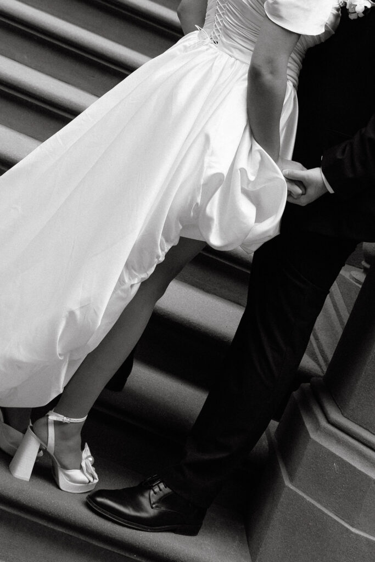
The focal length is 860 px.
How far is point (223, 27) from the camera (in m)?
1.988
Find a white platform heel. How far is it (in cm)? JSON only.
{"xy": [59, 473], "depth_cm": 207.3}
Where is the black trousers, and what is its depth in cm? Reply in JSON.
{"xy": [263, 349], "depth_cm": 205.2}
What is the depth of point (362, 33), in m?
1.867
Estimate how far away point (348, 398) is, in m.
2.107
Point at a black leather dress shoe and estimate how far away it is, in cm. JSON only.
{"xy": [148, 508], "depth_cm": 206.1}
